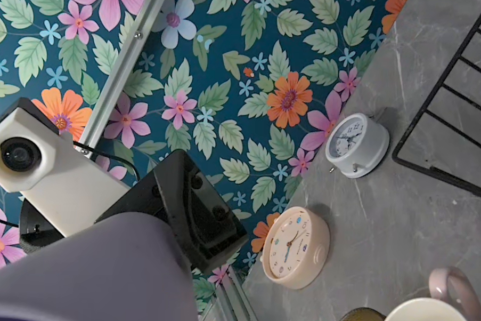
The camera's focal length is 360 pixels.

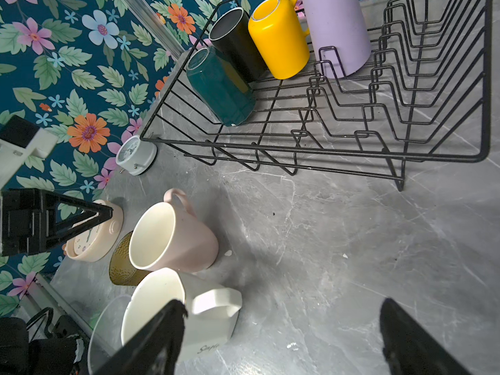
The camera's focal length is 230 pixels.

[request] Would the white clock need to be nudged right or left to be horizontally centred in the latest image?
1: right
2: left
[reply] 1
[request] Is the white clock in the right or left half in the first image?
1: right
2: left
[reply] 1
